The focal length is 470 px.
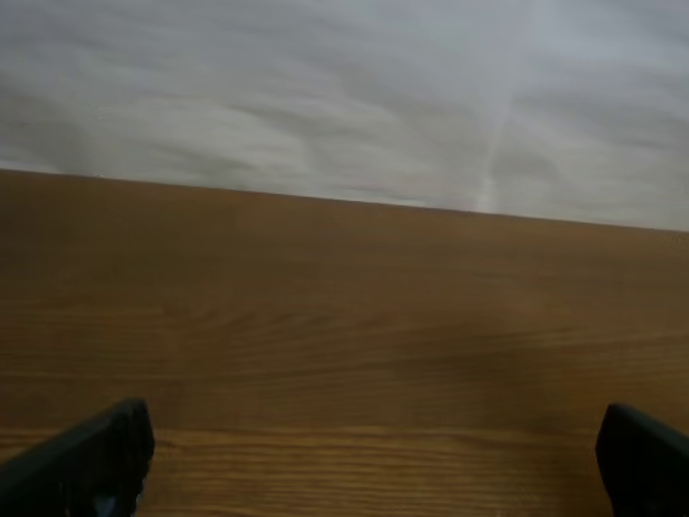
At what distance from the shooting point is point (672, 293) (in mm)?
526

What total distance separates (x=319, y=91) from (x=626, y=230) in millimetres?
497

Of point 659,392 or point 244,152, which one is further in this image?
point 244,152

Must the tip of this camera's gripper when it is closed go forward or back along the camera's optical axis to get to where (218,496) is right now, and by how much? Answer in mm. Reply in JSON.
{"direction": "forward", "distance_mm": 166}

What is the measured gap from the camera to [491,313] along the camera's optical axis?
0.446 meters

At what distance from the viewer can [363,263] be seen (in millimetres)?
498

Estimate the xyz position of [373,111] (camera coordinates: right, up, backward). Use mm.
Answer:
(38, 187, -588)

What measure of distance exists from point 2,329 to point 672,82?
0.774m

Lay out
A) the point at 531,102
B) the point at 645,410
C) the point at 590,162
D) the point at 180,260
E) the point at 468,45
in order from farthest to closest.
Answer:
the point at 590,162
the point at 531,102
the point at 468,45
the point at 180,260
the point at 645,410

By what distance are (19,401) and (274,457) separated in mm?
166

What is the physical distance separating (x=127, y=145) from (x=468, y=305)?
1.493 ft

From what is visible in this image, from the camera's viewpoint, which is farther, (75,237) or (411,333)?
(75,237)

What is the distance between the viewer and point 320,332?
15.47 inches

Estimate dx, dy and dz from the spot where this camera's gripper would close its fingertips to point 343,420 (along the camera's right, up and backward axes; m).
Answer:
(-0.006, -0.074, -0.220)

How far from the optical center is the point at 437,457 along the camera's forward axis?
298mm

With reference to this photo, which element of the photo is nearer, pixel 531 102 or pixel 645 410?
pixel 645 410

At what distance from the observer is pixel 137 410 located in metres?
0.098

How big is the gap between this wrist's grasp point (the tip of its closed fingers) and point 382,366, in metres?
0.275

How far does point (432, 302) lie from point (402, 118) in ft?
0.869

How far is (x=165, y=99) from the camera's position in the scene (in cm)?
56.7

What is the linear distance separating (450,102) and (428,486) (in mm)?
464

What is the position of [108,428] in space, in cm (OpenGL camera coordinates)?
(-4.4, -3.2, -8.8)

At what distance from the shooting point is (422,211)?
25.16 inches

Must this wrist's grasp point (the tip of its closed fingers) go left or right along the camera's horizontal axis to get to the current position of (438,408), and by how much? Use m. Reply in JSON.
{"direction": "right", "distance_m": 0.063}

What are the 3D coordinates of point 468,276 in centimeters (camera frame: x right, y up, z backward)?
(13.7, -2.0, -50.5)

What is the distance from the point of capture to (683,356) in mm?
422

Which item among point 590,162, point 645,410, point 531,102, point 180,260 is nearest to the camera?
point 645,410
